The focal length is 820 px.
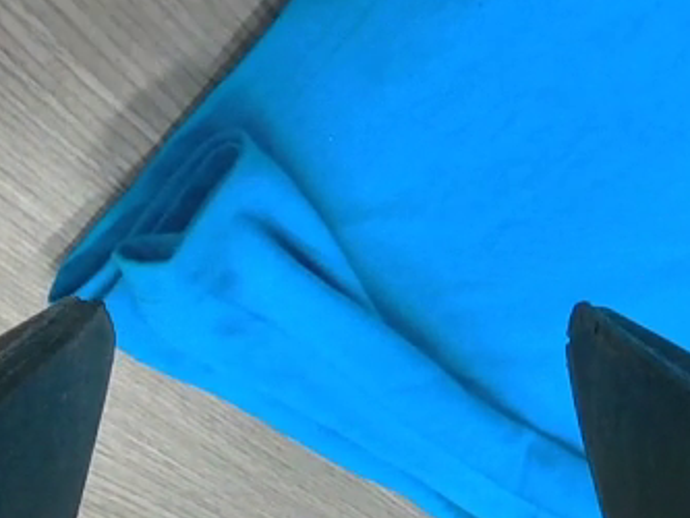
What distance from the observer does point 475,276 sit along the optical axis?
27.7cm

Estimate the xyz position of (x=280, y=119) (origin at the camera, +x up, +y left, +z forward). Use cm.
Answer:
(3.9, 1.8, 22.3)

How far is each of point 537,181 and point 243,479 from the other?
0.146 m

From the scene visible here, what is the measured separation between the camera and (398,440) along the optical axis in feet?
0.971

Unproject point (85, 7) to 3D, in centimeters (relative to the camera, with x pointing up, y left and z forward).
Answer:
(6.0, 6.2, 19.2)

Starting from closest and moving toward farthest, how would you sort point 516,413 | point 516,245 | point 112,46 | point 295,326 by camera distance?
1. point 112,46
2. point 295,326
3. point 516,245
4. point 516,413

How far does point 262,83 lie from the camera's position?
21.5cm

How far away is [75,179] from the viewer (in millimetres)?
214

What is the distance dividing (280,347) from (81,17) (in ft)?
0.370

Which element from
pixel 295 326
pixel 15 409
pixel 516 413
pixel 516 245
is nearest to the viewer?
pixel 15 409

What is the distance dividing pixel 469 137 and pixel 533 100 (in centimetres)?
2.3

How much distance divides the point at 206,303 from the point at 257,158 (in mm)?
44

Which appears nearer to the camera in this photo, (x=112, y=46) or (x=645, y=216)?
(x=112, y=46)

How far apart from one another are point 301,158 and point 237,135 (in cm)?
2.4

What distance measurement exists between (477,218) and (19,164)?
13.9cm

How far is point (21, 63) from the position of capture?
19.4 centimetres

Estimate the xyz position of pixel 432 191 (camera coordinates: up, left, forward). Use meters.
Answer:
(0.021, -0.027, 0.253)

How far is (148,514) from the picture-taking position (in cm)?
28.6

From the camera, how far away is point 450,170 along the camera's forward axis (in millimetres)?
251

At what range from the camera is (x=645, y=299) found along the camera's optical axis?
1.020 ft

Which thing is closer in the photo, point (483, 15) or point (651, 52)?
point (483, 15)

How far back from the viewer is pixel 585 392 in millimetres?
139

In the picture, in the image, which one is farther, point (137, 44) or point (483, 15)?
point (483, 15)
